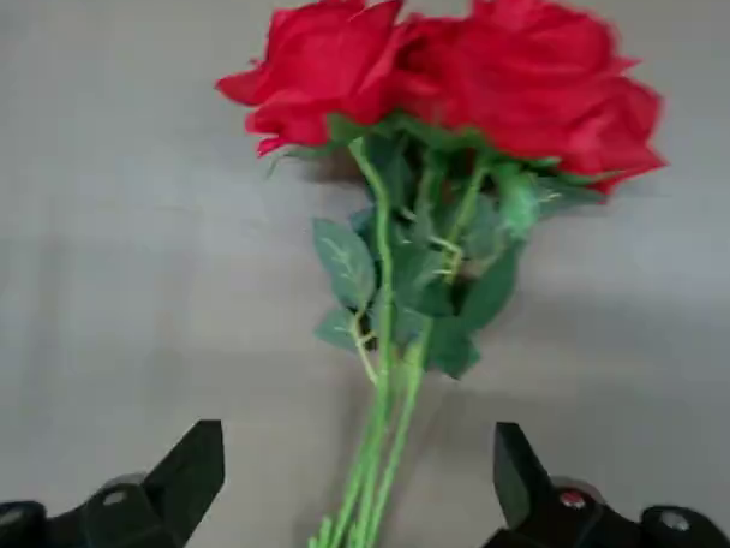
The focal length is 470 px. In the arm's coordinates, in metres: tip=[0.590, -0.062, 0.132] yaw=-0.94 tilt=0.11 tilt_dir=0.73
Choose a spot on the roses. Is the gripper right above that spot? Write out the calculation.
Roses: pixel (458, 75)
Spot straight below the gripper: (377, 363)
Offset right in the image ~ 0.037 m
Offset up in the image ~ 0.128 m
Image right, in the arm's axes = (cos(yaw), sin(yaw)) = (cos(-0.94), sin(-0.94)) = (0.590, -0.808)
Image up, in the arm's axes = (-sin(yaw), cos(yaw)) = (0.808, 0.590)
Move = offset right * image right + offset up * image up = 0.037 * (0.590, -0.808) + 0.128 * (0.808, 0.590) = (0.125, 0.046) m
New position = tip + move = (0.590, -0.062) + (0.125, 0.046) = (0.715, -0.016) m
Distance to move = sqrt(0.125**2 + 0.046**2) = 0.133 m
Lined up (within 0.02 m)? 0.133 >= 0.02, so no
